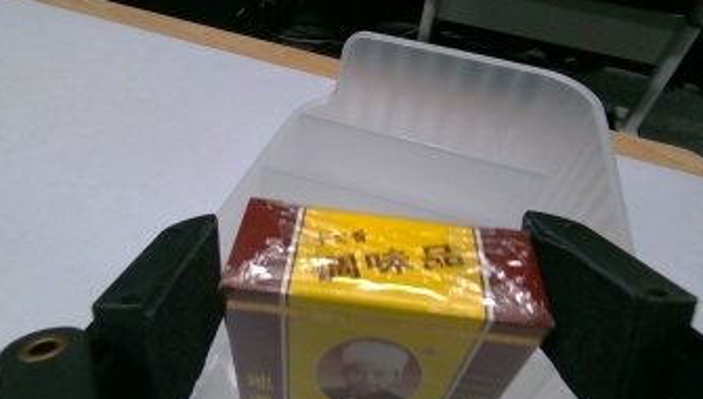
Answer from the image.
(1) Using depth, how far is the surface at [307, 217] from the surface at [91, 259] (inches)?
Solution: about 7.6 inches
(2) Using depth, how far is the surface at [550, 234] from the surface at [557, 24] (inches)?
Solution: about 66.5 inches
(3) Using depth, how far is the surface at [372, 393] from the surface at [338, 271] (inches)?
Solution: about 1.2 inches
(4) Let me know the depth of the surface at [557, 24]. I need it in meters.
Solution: about 1.539 meters
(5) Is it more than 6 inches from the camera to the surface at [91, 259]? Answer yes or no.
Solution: yes
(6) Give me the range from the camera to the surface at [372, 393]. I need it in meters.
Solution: about 0.092 meters
